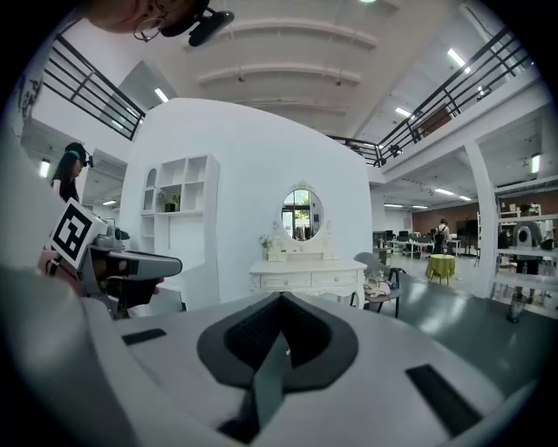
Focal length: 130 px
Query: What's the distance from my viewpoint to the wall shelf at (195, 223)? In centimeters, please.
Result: approx. 147.3 cm
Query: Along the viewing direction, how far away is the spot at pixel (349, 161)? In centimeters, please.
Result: approx. 149.2 cm
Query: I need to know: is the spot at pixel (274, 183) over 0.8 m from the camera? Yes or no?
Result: yes
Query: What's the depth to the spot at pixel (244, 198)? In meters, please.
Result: approx. 1.468 m
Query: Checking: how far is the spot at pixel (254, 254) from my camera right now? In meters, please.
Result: approx. 1.441 m
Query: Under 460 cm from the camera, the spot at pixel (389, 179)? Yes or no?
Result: yes
